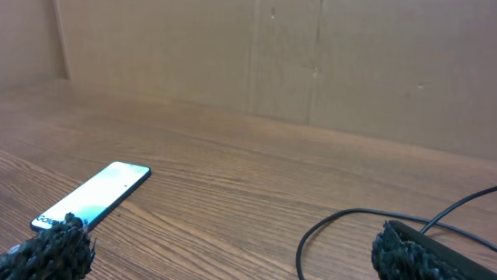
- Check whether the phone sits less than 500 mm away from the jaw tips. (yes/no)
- Yes.
